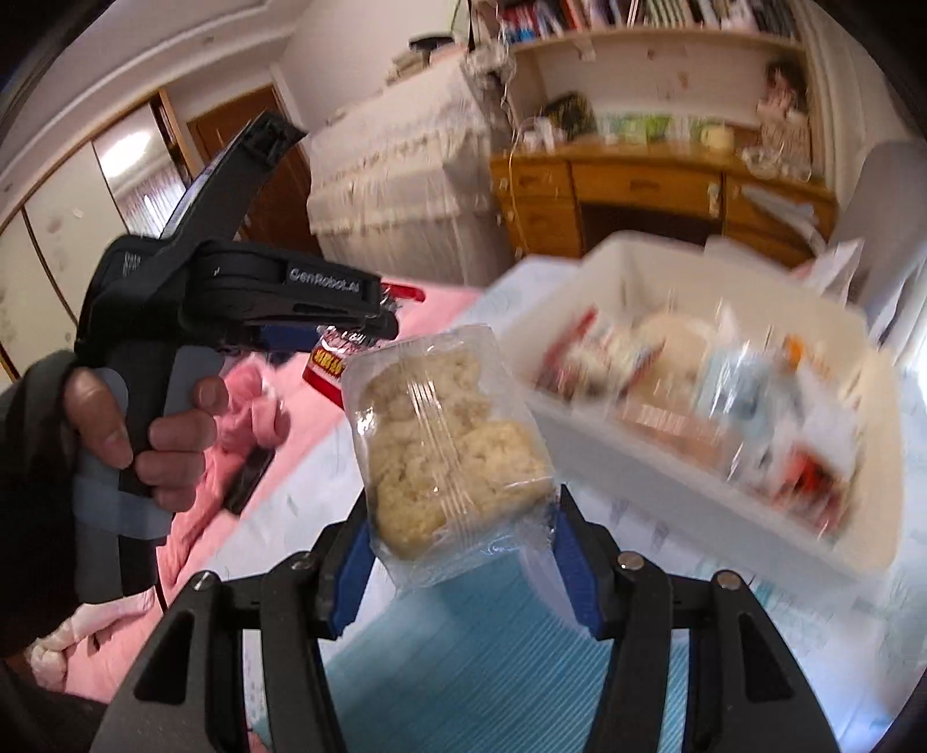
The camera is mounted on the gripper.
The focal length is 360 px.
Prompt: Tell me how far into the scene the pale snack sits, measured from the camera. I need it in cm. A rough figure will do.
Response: The pale snack sits about 11cm away.

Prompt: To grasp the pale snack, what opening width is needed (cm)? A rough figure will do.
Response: Somewhere near 6cm.

